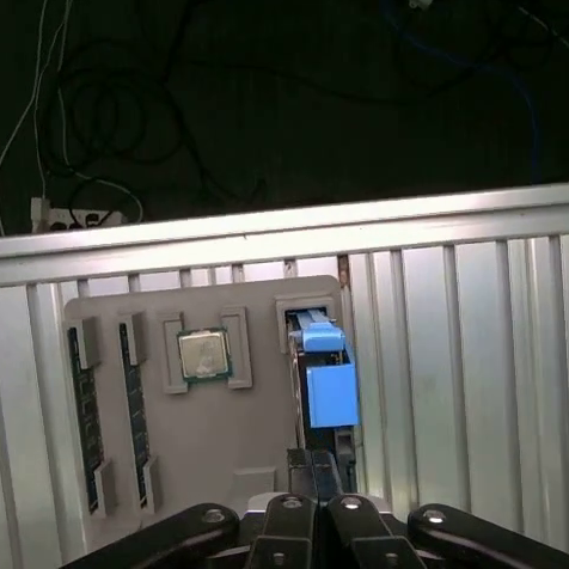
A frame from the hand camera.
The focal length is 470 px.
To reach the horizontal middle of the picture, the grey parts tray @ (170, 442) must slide right.
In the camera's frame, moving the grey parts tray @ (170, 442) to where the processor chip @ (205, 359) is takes 0.03 m right, 0.07 m up and 0.02 m back.
